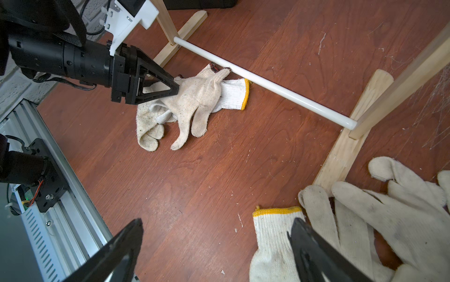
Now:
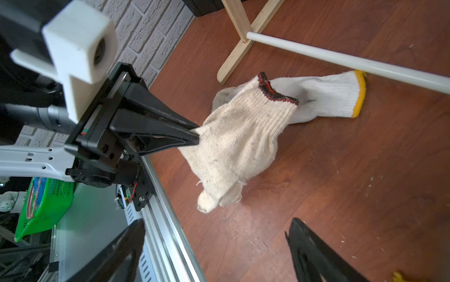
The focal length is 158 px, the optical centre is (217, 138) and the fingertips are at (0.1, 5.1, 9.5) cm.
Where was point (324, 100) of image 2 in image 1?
[226, 96]
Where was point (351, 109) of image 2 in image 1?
[241, 104]
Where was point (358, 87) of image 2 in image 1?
[245, 89]
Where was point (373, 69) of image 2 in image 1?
[254, 79]
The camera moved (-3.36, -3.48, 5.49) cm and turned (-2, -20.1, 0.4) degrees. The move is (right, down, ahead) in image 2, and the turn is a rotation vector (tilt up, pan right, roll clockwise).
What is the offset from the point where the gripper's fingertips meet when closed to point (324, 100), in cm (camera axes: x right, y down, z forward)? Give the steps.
Match in image 1: (226, 96)
Lens distortion: small
Without the rotation = (226, 96) rotated by (2, 20.1, -0.4) degrees = (285, 86)
Parallax in x = 285 - 324 = -39 px
Pixels from centre = 285 - 217 = 68 px
Depth = (focal length * move right - pixels from centre * move ahead) / parallax = (158 * (-3.36) - 68 * 5.49) / (-39) = (-530.88 - 373.32) / (-39) = -904.2 / (-39) = 23.2 cm
Right of the camera ≈ 15.8 cm
Down from the camera ≈ -5.2 cm
From the fingertips = (right, down, depth) - fingertips = (15.8, -5.2, 23.2) - (0.1, 5.1, 9.5) = (15.7, -10.3, 13.7) cm
Would closing now pinch that exact spot? no
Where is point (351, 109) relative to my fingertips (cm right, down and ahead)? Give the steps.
Match in image 1: (241, 104)
Lens distortion: small
Without the rotation = (241, 104) rotated by (2, 20.1, -0.4) degrees = (304, 93)
Parallax in x = 304 - 351 = -47 px
Pixels from centre = 304 - 217 = 87 px
Depth = (focal length * move right - pixels from centre * move ahead) / parallax = (158 * (-3.36) - 87 * 5.49) / (-47) = (-530.88 - 477.63) / (-47) = -1008.51 / (-47) = 21.5 cm
Right of the camera ≈ 18.4 cm
Down from the camera ≈ -3.7 cm
From the fingertips = (right, down, depth) - fingertips = (18.4, -3.7, 21.5) - (0.1, 5.1, 9.5) = (18.3, -8.8, 12.0) cm
Would closing now pinch that exact spot? no
